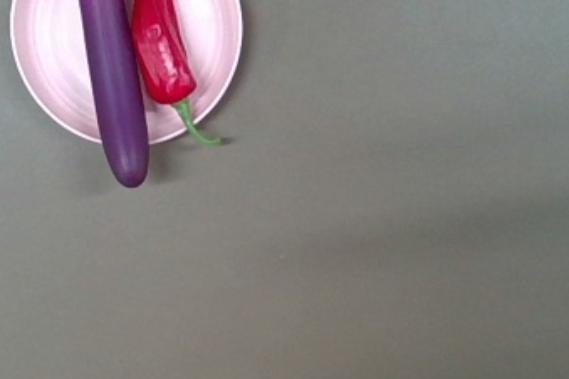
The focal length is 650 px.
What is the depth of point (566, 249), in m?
0.61
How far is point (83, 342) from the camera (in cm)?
63.0
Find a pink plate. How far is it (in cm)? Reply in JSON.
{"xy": [46, 22], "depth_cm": 56.7}
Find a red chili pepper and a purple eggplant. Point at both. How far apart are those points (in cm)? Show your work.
Red chili pepper: at (155, 22), depth ≈ 53.0 cm
Purple eggplant: at (109, 46), depth ≈ 51.8 cm
Difference across the image ≈ 4.2 cm
Depth difference = 53.0 − 51.8 = 1.2 cm
Distance = √(difference across the image² + depth difference²) = √(4.2² + 1.2²) = 4.4 cm
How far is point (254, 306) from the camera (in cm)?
62.1
